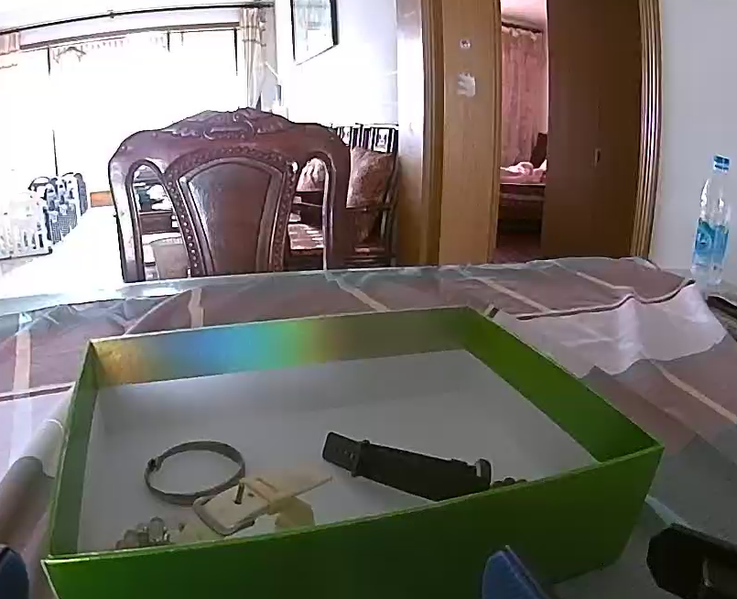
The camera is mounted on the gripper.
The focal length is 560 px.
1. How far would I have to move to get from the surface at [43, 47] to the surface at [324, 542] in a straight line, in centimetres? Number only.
616.1
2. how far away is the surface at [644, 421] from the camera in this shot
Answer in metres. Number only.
0.409
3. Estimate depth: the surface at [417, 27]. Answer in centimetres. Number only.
222.6
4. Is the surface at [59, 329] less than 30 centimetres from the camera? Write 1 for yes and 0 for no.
0
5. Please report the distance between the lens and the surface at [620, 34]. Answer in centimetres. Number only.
264.1
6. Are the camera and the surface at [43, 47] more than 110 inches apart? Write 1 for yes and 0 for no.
1
